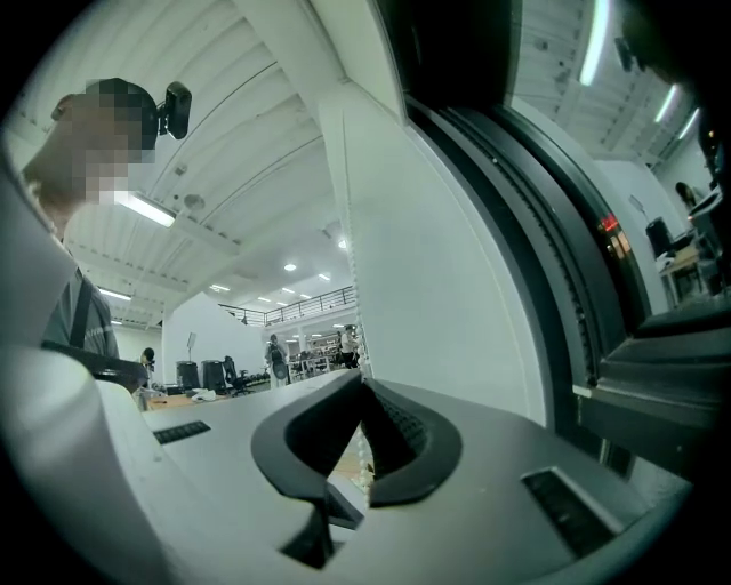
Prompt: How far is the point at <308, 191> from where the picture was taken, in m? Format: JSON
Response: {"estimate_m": 1.649}

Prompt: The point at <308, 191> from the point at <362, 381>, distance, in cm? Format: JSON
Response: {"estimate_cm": 200.3}

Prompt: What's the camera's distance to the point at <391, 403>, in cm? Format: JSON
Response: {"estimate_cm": 7.6}

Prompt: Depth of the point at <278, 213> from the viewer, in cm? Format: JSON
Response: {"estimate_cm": 181.1}

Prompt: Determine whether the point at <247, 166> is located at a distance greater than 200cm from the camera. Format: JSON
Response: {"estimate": false}

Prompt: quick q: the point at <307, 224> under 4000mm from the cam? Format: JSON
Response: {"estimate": true}

